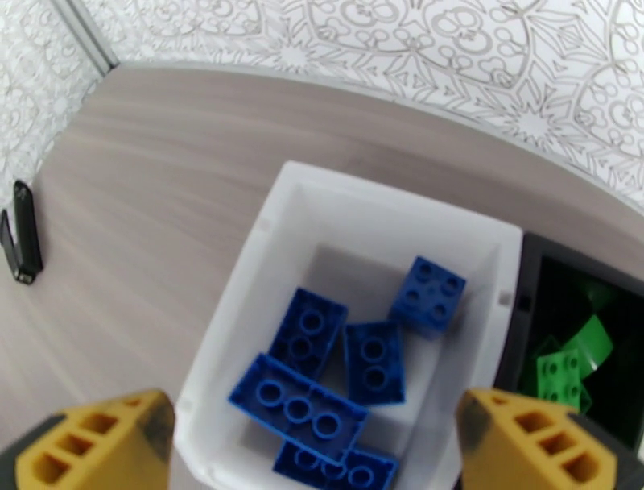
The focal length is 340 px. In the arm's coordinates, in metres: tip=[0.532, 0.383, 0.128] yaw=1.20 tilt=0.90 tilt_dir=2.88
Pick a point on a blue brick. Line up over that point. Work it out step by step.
Blue brick: at (289, 404)
Where the gripper would land: (343, 404)
Offset right in the picture: about -0.026 m
Offset up in the picture: about 0.000 m
Picture right, in the arm's axes = (cos(yaw), sin(yaw)) = (cos(1.20), sin(1.20)) = (0.362, 0.932)
Picture up, in the arm's axes = (-sin(yaw), cos(yaw)) = (-0.932, 0.362)
Move = offset right * picture right + offset up * picture up = -0.026 * (0.362, 0.932) + 0.000 * (-0.932, 0.362) = (-0.009, -0.024) m
Goal = tip + move = (0.532, 0.383) + (-0.009, -0.024) = (0.523, 0.359) m
Distance to move = sqrt((-0.009)^2 + (-0.024)^2) = 0.026 m
Lined up before moving (within 0.02 m)? 0.026 >= 0.02, so no
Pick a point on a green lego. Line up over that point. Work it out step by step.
Green lego: at (558, 370)
Where the gripper would land: (343, 404)
Offset right in the picture: about 0.116 m
Offset up in the picture: about 0.001 m
Picture right, in the arm's axes = (cos(yaw), sin(yaw)) = (cos(1.20), sin(1.20)) = (0.362, 0.932)
Picture up, in the arm's axes = (-sin(yaw), cos(yaw)) = (-0.932, 0.362)
Move = offset right * picture right + offset up * picture up = 0.116 * (0.362, 0.932) + 0.001 * (-0.932, 0.362) = (0.041, 0.108) m
Goal = tip + move = (0.532, 0.383) + (0.041, 0.108) = (0.573, 0.491) m
Distance to move = sqrt(0.041^2 + 0.108^2) = 0.116 m
Lined up before moving (within 0.02 m)? 0.116 >= 0.02, so no
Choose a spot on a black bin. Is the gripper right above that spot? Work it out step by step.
Black bin: at (553, 303)
Where the gripper would land: (343, 404)
Offset right in the picture: about 0.127 m
Offset up in the picture: about 0.041 m
Picture right, in the arm's axes = (cos(yaw), sin(yaw)) = (cos(1.20), sin(1.20)) = (0.362, 0.932)
Picture up, in the arm's axes = (-sin(yaw), cos(yaw)) = (-0.932, 0.362)
Move = offset right * picture right + offset up * picture up = 0.127 * (0.362, 0.932) + 0.041 * (-0.932, 0.362) = (0.008, 0.133) m
Goal = tip + move = (0.532, 0.383) + (0.008, 0.133) = (0.540, 0.516) m
Distance to move = sqrt(0.008^2 + 0.133^2) = 0.133 m
Lined up (within 0.02 m)? 0.133 >= 0.02, so no
